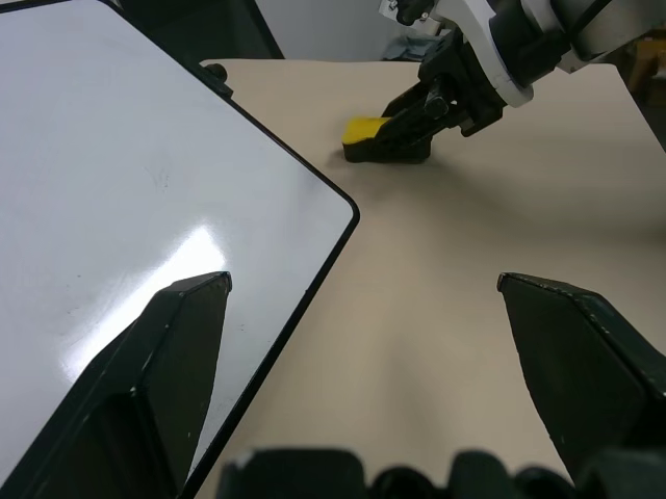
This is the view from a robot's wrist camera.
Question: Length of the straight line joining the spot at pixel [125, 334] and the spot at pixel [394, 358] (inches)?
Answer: Roughly 7.0 inches in a straight line.

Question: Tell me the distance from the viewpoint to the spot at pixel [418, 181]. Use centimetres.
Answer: 35.0 centimetres.

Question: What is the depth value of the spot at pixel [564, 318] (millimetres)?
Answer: 76 millimetres or so.

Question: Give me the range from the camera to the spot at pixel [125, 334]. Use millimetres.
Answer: I'd say 67 millimetres.

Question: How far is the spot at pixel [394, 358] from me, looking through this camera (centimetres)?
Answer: Somewhere near 22.5 centimetres.

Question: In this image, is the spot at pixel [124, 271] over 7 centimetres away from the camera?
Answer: Yes

